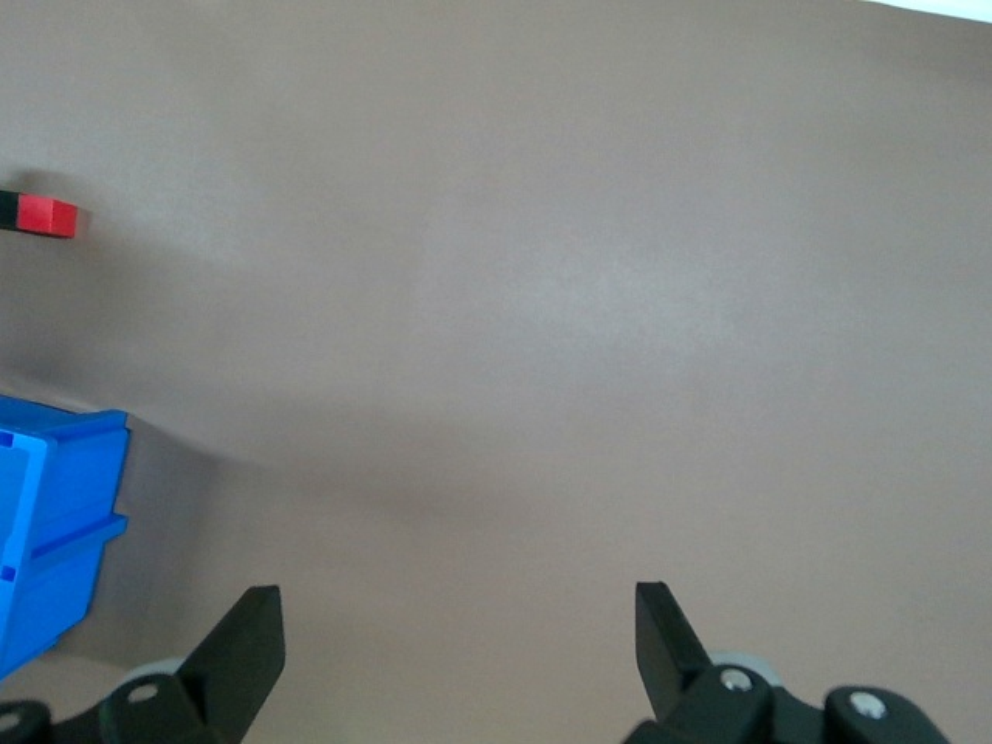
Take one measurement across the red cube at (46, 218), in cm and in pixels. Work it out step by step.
Real size ≈ 3.9 cm
Edges: (44, 235), (49, 198)
Apparent size = √((49 - 44)² + (235 - 198)²) = 37 px
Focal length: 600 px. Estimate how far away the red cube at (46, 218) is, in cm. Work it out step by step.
Depth = focal length · real size / apparent size = 600 · 3.9 / 37 = 63.2 cm
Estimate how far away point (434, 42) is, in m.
0.640
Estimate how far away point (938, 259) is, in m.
0.632
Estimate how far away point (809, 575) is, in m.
0.653
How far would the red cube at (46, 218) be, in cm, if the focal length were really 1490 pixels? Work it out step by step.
Depth = focal length · real size / apparent size = 1490 · 3.9 / 37 = 157.1 cm
